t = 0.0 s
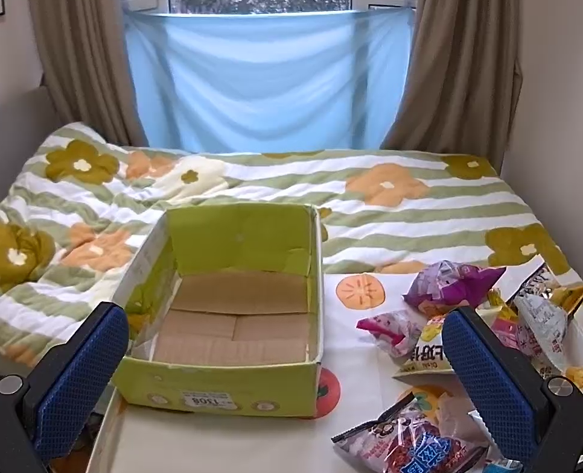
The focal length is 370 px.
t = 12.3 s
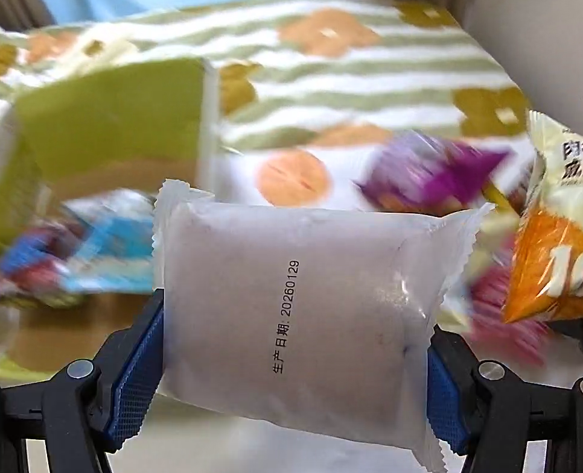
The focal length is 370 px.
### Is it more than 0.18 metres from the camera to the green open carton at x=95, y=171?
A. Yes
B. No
A. Yes

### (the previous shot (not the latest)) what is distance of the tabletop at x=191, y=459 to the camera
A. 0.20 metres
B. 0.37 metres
B. 0.37 metres

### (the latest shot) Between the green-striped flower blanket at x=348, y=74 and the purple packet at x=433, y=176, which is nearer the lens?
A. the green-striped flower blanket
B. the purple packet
B. the purple packet

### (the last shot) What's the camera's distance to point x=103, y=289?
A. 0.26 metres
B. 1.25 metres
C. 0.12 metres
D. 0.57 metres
A. 0.26 metres

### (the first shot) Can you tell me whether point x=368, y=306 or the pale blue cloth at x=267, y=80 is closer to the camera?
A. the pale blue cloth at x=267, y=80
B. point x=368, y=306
B. point x=368, y=306

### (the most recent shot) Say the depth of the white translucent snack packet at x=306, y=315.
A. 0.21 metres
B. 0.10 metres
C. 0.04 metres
B. 0.10 metres

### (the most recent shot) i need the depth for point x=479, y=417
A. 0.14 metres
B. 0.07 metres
B. 0.07 metres

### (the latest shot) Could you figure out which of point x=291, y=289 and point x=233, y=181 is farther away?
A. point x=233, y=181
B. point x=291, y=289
A. point x=233, y=181

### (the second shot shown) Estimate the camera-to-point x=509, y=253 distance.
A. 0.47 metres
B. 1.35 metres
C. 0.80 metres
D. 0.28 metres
D. 0.28 metres

